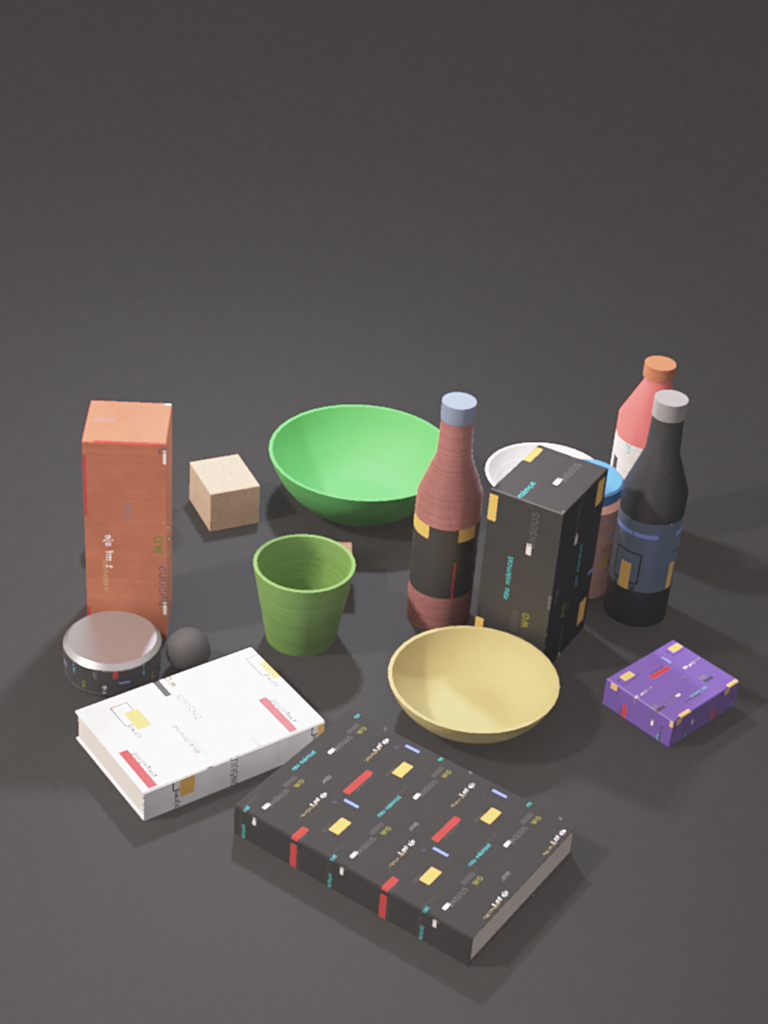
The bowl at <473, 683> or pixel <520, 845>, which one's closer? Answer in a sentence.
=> The closer one is pixel <520, 845>.
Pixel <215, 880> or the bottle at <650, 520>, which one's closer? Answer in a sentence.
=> The closer one is pixel <215, 880>.
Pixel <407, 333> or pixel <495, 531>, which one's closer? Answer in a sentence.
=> The closer one is pixel <495, 531>.
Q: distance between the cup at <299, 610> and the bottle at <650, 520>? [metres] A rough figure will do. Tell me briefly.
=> Just about 0.3 m.
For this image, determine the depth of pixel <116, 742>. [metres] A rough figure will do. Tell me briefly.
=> 1.4 m.
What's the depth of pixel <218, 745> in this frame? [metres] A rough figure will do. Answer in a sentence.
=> It's roughly 1.4 m from the lens.
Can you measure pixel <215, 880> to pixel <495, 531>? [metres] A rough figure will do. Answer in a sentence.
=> It comes to 0.4 m.
